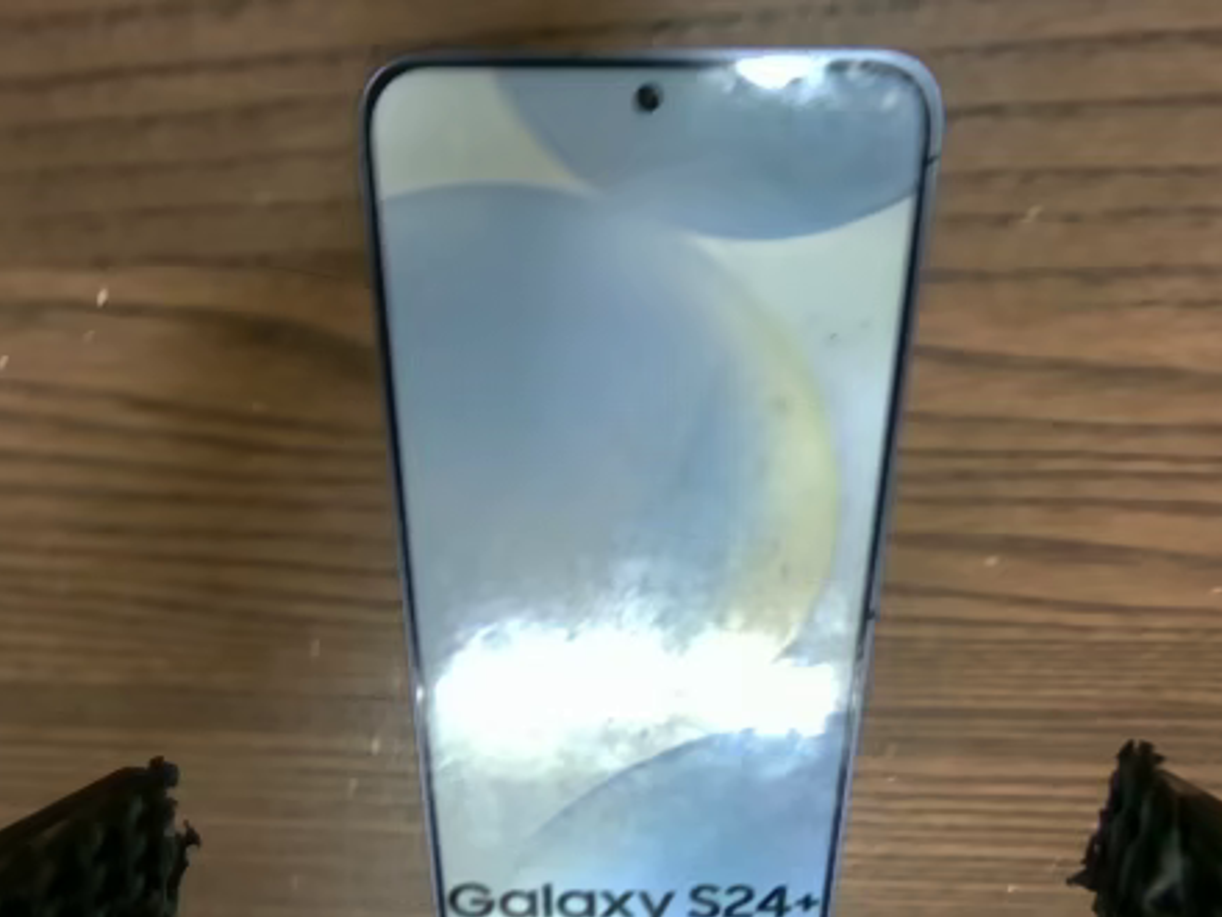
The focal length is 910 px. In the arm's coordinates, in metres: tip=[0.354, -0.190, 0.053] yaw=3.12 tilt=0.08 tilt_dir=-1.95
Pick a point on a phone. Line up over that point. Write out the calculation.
Phone: pixel (648, 212)
Spot straight below the gripper: (596, 592)
Offset right in the picture: about 0.007 m
Offset up in the picture: about 0.057 m
Picture right, in the arm's axes = (cos(yaw), sin(yaw)) = (cos(3.12), sin(3.12)) = (-1.000, 0.022)
Picture up, in the arm's axes = (-sin(yaw), cos(yaw)) = (-0.022, -1.000)
Move = offset right * picture right + offset up * picture up = 0.007 * (-1.000, 0.022) + 0.057 * (-0.022, -1.000) = (-0.008, -0.057) m
Target = tip + move = (0.354, -0.190) + (-0.008, -0.057) = (0.346, -0.247) m
Length of the move = sqrt((-0.008)^2 + (-0.057)^2) = 0.058 m
Lined up to begin with (within 0.02 m)? 0.058 >= 0.02, so no
